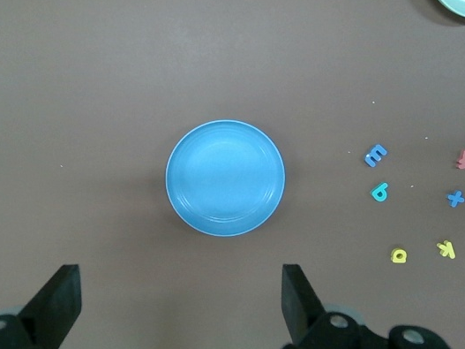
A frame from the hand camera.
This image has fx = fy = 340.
Measured along the approach axis, the fingertips are short of the blue plate near (225, 173) by 418 millimetres.
I need to move sideways to line up with the blue plate near (225, 173), and the move is 46 millimetres to the right.
